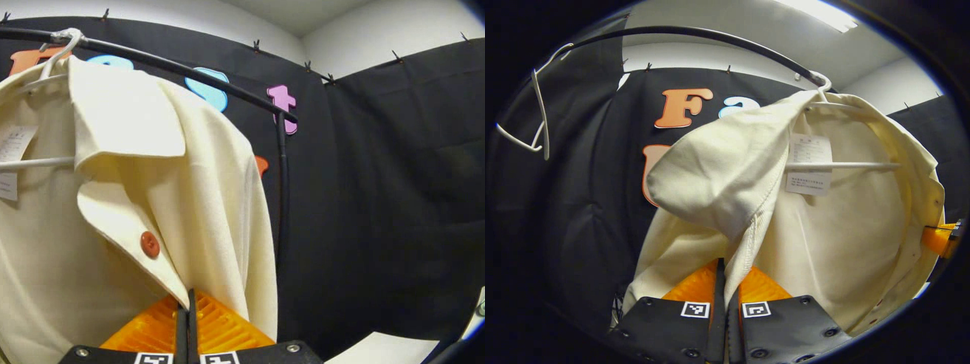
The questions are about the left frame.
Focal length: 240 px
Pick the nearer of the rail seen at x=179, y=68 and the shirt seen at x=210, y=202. The shirt is closer.
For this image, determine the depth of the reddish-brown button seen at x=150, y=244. 11.9 centimetres from the camera.
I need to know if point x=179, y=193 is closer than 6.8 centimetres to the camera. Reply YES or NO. NO
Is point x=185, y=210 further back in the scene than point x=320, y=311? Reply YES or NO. NO
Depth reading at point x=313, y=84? It's 134.3 centimetres away.
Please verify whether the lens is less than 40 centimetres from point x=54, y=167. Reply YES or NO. YES
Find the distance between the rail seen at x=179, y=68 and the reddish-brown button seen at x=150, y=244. That's roughly 29.0 centimetres.
